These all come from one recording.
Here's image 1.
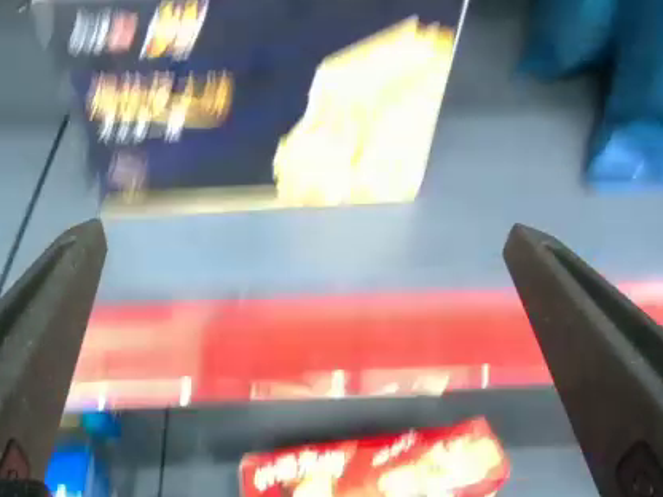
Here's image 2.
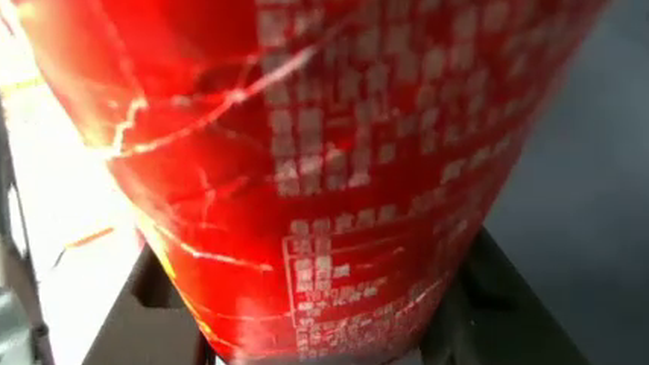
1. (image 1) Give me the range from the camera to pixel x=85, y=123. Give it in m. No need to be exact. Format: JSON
{"answer_m": 0.21}
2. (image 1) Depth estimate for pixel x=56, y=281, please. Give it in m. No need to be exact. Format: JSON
{"answer_m": 0.09}
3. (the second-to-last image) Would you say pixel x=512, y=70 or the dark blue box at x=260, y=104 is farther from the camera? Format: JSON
{"answer": "pixel x=512, y=70"}
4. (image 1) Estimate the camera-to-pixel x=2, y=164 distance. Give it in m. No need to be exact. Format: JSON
{"answer_m": 0.26}
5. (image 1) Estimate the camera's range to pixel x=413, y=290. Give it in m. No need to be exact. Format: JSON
{"answer_m": 0.22}
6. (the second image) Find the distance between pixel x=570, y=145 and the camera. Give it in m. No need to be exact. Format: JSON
{"answer_m": 0.27}
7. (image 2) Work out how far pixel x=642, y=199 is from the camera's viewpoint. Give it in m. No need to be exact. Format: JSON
{"answer_m": 0.25}
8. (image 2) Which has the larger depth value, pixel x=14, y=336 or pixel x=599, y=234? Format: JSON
{"answer": "pixel x=14, y=336"}
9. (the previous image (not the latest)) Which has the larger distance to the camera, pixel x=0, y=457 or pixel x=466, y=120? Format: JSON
{"answer": "pixel x=466, y=120"}
